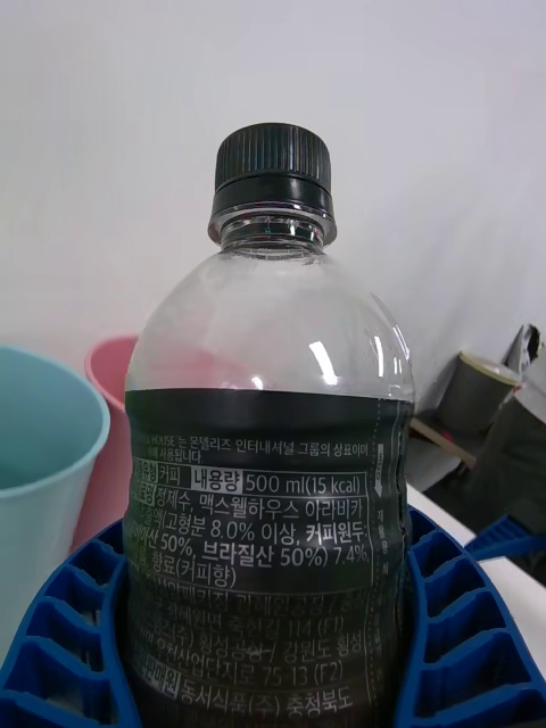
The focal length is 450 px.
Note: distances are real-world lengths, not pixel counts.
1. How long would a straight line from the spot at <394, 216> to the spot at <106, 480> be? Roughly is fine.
approx. 642 mm
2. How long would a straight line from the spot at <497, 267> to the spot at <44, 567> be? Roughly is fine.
approx. 1196 mm
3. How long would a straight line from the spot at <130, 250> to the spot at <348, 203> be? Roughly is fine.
approx. 355 mm
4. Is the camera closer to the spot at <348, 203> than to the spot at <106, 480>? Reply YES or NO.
NO
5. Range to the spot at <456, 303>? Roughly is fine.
approx. 1112 mm
